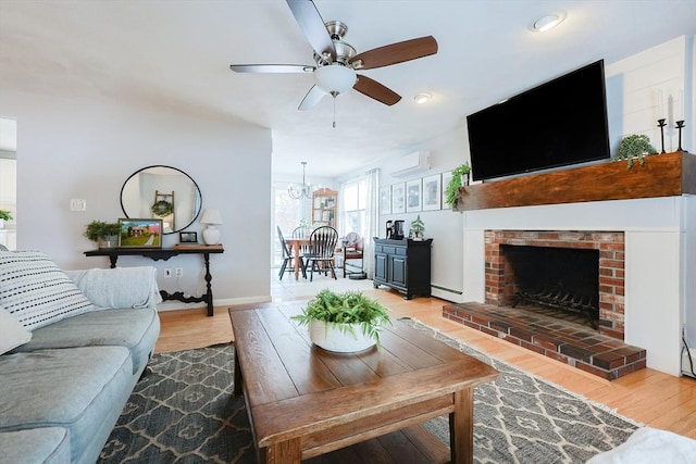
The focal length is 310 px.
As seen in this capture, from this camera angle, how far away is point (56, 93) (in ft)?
10.1

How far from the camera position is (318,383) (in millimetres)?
1011

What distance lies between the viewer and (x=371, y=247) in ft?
19.0

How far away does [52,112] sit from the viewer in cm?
316

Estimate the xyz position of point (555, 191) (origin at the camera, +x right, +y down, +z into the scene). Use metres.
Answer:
(1.72, -0.33, 2.59)

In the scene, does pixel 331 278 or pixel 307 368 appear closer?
pixel 307 368

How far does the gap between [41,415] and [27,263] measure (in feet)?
3.71

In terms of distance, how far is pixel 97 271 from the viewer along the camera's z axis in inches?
76.8

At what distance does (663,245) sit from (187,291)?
4351 mm

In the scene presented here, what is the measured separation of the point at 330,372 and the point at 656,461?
820 millimetres

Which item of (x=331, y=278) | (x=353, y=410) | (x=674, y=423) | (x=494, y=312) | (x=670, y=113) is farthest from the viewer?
(x=331, y=278)

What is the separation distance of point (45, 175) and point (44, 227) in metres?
0.53

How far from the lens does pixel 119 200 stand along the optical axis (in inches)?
134

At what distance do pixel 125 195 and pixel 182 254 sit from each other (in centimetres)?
87

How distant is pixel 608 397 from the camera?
1791mm

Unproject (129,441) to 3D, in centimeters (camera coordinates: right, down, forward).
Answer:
(-98, 94, 140)

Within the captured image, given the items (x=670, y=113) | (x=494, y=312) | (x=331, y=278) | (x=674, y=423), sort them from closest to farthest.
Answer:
(x=674, y=423)
(x=670, y=113)
(x=494, y=312)
(x=331, y=278)

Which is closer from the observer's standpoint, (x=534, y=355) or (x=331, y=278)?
(x=534, y=355)

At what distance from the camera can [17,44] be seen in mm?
2199

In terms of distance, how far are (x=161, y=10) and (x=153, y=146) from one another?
202 centimetres

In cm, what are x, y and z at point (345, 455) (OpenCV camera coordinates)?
(-1, 88, 122)

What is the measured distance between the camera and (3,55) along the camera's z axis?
2.37 meters
